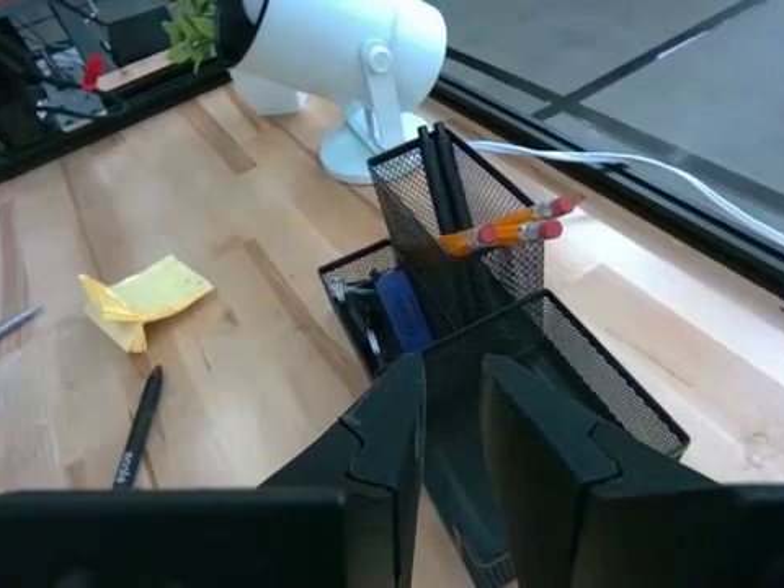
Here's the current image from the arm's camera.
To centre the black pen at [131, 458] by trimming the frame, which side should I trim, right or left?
right

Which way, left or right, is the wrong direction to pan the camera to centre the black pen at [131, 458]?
right

